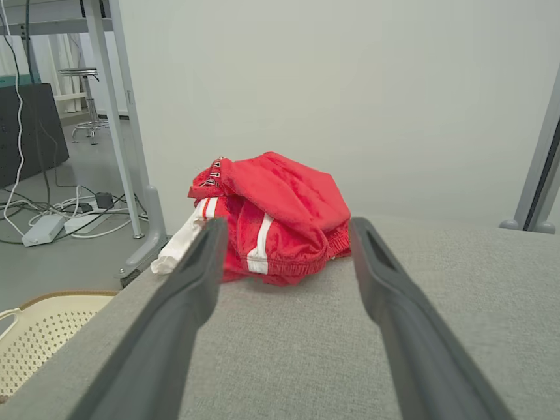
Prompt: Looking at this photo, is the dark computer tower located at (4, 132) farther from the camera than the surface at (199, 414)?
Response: Yep

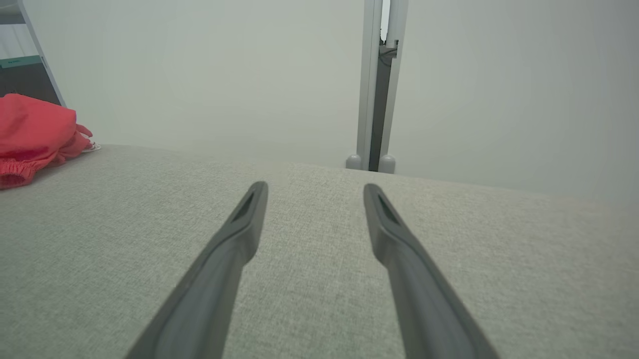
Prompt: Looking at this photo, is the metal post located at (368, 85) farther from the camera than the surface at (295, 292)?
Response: Yep

